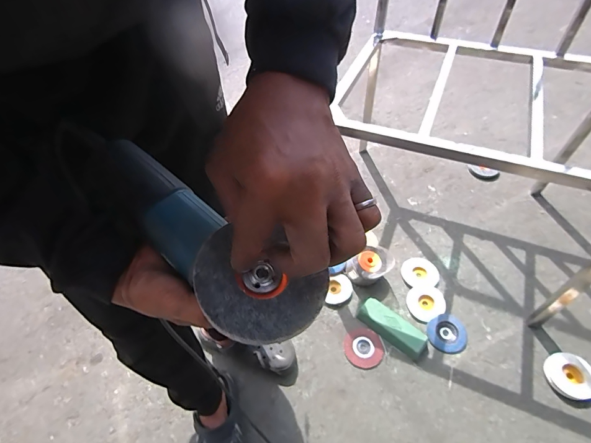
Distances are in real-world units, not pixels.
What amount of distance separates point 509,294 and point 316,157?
947 millimetres

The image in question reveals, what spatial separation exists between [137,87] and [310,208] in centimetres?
27.7

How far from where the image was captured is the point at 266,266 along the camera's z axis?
0.843 feet

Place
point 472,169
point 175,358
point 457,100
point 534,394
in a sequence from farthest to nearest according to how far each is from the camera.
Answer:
point 457,100
point 472,169
point 534,394
point 175,358

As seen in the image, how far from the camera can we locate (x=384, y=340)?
885 mm

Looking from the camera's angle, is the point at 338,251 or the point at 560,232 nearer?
the point at 338,251

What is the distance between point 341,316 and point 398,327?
14.7cm

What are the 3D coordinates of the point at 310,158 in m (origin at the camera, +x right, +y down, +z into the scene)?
(0.008, -0.037, 0.204)

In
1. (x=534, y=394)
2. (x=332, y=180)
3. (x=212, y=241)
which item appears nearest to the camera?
(x=332, y=180)

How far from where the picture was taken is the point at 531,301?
3.029 ft

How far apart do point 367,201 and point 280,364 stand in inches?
26.86

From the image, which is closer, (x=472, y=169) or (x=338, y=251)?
(x=338, y=251)

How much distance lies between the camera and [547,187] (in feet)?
3.67

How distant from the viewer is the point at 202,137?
1.521 feet

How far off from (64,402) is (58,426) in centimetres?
5.1

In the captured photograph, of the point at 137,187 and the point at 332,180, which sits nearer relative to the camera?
the point at 332,180

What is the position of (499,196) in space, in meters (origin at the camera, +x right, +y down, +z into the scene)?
(0.653, -0.081, 1.153)

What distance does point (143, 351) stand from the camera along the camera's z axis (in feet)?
1.80

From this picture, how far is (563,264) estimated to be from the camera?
0.98m

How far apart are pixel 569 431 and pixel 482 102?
1.16 meters

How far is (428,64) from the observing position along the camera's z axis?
1645mm

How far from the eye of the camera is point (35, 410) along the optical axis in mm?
802

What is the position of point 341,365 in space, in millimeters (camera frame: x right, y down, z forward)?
(110, 352, 861)
